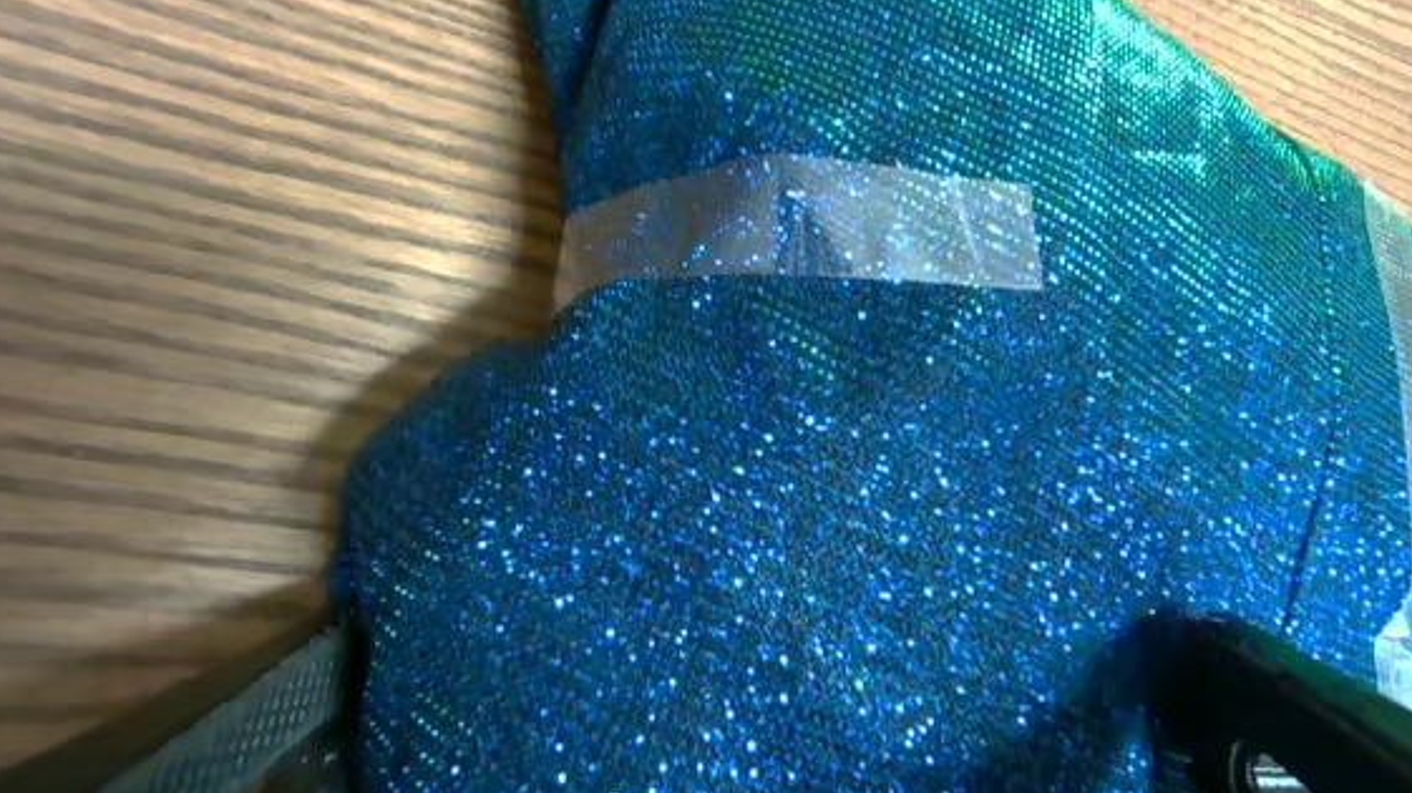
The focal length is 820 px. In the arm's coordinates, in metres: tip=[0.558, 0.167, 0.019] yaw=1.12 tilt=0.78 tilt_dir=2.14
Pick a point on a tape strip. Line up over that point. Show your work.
Tape strip: pixel (794, 230)
Going straight down, the gripper lands at: (788, 641)
Gap right in the picture ~ -0.004 m
Gap up in the picture ~ 0.048 m
Picture right, in the arm's axes = (cos(yaw), sin(yaw)) = (cos(1.12), sin(1.12)) = (0.436, 0.900)
Picture up, in the arm's axes = (-sin(yaw), cos(yaw)) = (-0.900, 0.436)
Move = gap right * picture right + gap up * picture up = -0.004 * (0.436, 0.900) + 0.048 * (-0.900, 0.436) = (-0.045, 0.017) m
Target = tip + move = (0.558, 0.167) + (-0.045, 0.017) = (0.513, 0.184) m
Length of the move = sqrt((-0.045)**2 + 0.017**2) = 0.048 m
Already lined up (within 0.02 m)? 0.048 >= 0.02, so no
